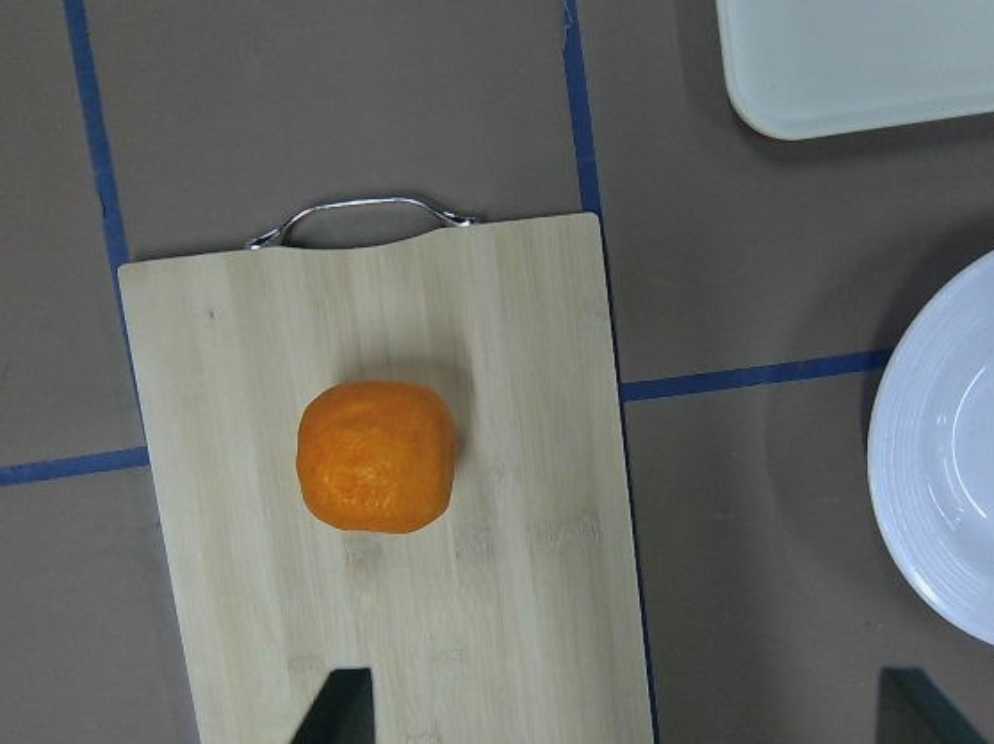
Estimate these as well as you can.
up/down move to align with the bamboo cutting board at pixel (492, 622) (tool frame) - down: 0.095m
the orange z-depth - 0.359m
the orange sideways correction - left: 0.092m
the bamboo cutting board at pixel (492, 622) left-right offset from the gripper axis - left: 0.048m
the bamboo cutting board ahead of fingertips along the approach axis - 0.271m
